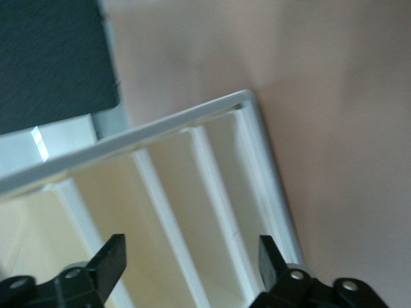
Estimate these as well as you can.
As the crow flies, the surface at (195,30) to the cream fronts at (167,192) is 24 cm.
The range from the camera to the surface at (385,35) is 19 cm.
The distance from the surface at (395,94) to the surface at (139,25) is 44 cm.
The difference in camera distance, the cream fronts at (167,192) minus the surface at (395,94), is 5 cm.
Along the camera's viewing axis, the surface at (345,162) is 25 cm out.
The depth of the surface at (186,274) is 25 cm.
From the viewpoint of this photo, the surface at (139,25) is 47 cm away.
Between the surface at (128,257) and the surface at (186,274), the distance is 6 cm.
